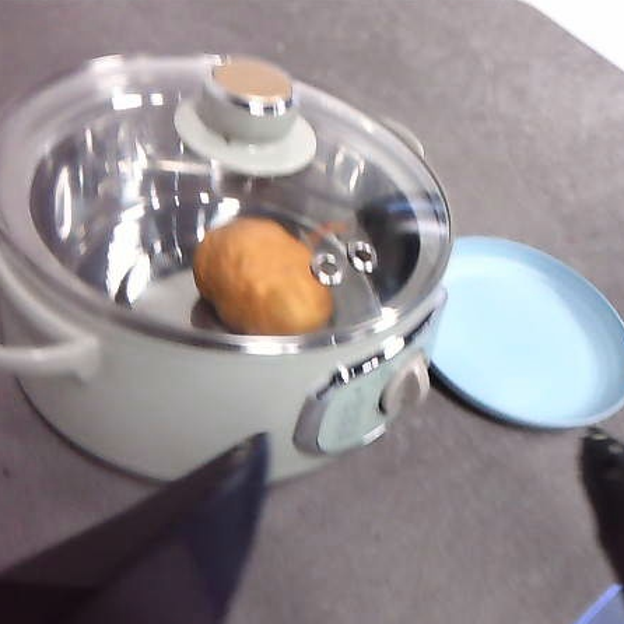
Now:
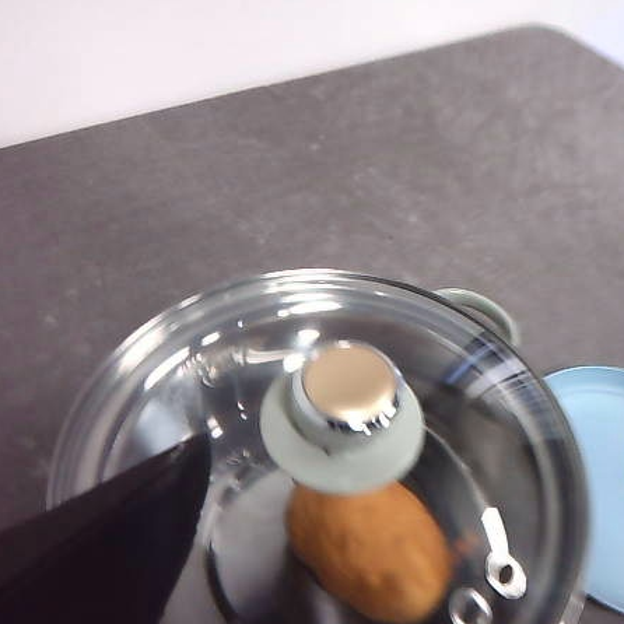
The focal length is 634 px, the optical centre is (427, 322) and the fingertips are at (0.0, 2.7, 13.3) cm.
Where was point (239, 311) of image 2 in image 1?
[179, 86]
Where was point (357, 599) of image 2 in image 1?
[245, 311]
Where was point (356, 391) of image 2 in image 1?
[257, 87]
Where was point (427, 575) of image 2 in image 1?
[308, 297]
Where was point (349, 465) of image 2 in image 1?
[244, 154]
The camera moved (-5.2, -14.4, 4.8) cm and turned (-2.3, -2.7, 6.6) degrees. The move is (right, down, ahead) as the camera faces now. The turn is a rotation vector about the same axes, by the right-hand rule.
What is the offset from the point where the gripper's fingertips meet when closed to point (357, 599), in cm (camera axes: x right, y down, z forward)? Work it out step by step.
In image 1: (245, 311)
Lens distortion: small
Corrected for the turn = (245, 311) rotated by (2.3, 2.7, -6.6) degrees = (275, 305)
Parallax in y = 305 − 599 = -294 px
Pixels from centre = 305 − 322 = -17 px
Depth = (focal length × move down − pixels from centre × move ahead) / parallax = (634 × (-14.4) − (-17) × 4.8) / (-294) = (-9129.6 − (-81.6)) / (-294) = -9048 / (-294) = 30.8 cm
Right of the camera = (x − centre x) × depth / focal length = (357 − 427) × 30.8 / 634 = -3.4 cm
Down from the camera = (y − centre y) × depth / focal length = (599 − 322) × 30.8 / 634 = 13.5 cm
Offset = (right, down, depth) − fingertips = (-3.4, 13.5, 30.8) − (0.0, 2.7, 13.3) = (-3.4, 10.8, 17.5) cm
Between the fingers? no
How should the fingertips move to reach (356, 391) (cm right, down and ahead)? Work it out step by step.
In image 1: (257, 87)
Lens distortion: small
Corrected for the turn = (257, 87) rotated by (2.3, 2.7, -6.6) degrees = (259, 80)
Parallax in y = 80 − 391 = -311 px
Pixels from centre = 80 − 322 = -242 px
Depth = (focal length × move down − pixels from centre × move ahead) / parallax = (634 × (-14.4) − (-242) × 4.8) / (-311) = (-9129.6 − (-1161.6)) / (-311) = -7968 / (-311) = 25.6 cm
Right of the camera = (x − centre x) × depth / focal length = (356 − 427) × 25.6 / 634 = -2.9 cm
Down from the camera = (y − centre y) × depth / focal length = (391 − 322) × 25.6 / 634 = 2.8 cm
Offset = (right, down, depth) − fingertips = (-2.9, 2.8, 25.6) − (0.0, 2.7, 13.3) = (-2.9, 0.1, 12.3) cm
Between the fingers? no
